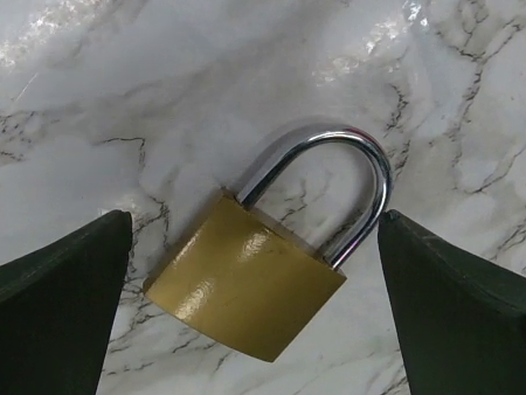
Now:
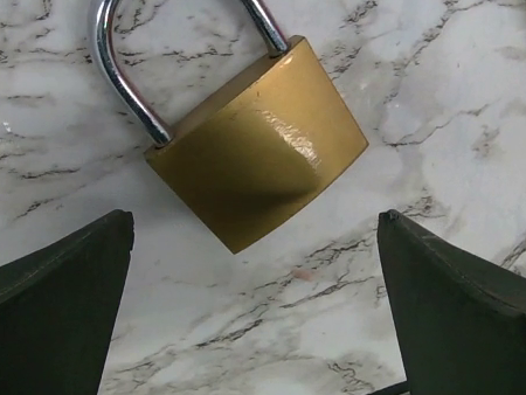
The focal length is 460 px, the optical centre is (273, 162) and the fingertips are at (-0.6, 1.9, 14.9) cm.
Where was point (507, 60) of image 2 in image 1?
out of view
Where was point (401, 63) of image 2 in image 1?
[453, 129]
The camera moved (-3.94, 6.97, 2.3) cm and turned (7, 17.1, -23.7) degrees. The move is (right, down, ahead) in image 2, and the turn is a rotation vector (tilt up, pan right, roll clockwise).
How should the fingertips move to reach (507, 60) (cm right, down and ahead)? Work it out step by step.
In image 1: out of view, so can't triangulate
Estimated depth ~ 20.3 cm
Right of the camera ~ 10.5 cm
Down from the camera ~ -4.6 cm
Offset = (right, down, depth) - fingertips = (10.5, -4.6, 20.3) - (-0.6, 1.9, 14.9) = (11.1, -6.5, 5.4) cm
Between the fingers? no
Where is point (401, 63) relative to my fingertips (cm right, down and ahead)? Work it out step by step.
In image 1: (453, 129)
Lens distortion: small
Without the rotation = (453, 129) rotated by (-7, -17.1, 23.7) degrees = (298, 228)
Disparity in y = 228 - 63 = 165 px
Pixels from centre = 228 - 162 = 66 px
Depth = (focal length * move down - pixels from centre * move ahead) / disparity = (460 * 6.97 - 66 * 2.3) / 165 = (3206.2 - 151.8) / 165 = 3054.4 / 165 = 18.5 cm
Right of the camera = (x - centre x) * depth / focal length = (401 - 273) * 18.5 / 460 = 5.1 cm
Down from the camera = (y - centre y) * depth / focal length = (63 - 162) * 18.5 / 460 = -4.0 cm
Offset = (right, down, depth) - fingertips = (5.1, -4.0, 18.5) - (-0.6, 1.9, 14.9) = (5.7, -5.9, 3.6) cm
Between the fingers? no
